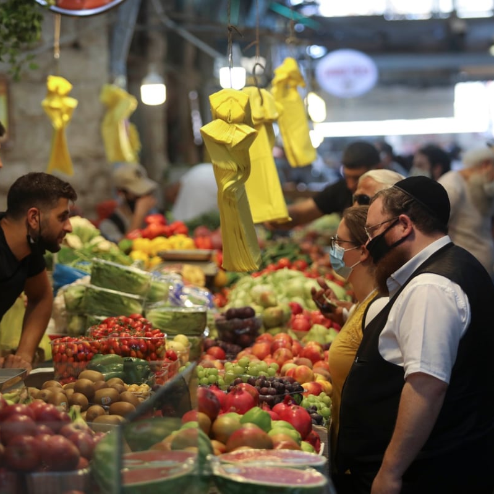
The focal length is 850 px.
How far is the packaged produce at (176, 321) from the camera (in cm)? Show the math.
Edges: (145, 317), (207, 317)
Physical size ≈ 36.3 cm
Size in pixels = 207 − 145 = 62 px
Depth = focal length × physical size ÷ size in pixels = 850 × 36.3 ÷ 62 = 497.7 cm
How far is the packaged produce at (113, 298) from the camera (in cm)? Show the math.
Edges: (82, 298), (142, 312)
Physical size ≈ 37.1 cm
Size in pixels = √((142 − 82)² + (312 − 298)²) = 62 px
Depth = focal length × physical size ÷ size in pixels = 850 × 37.1 ÷ 62 = 508.6 cm
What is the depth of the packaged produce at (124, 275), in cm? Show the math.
Edges: (91, 271), (150, 285)
Physical size ≈ 37.3 cm
Size in pixels = √((150 − 91)² + (285 − 271)²) = 61 px
Depth = focal length × physical size ÷ size in pixels = 850 × 37.3 ÷ 61 = 519.8 cm
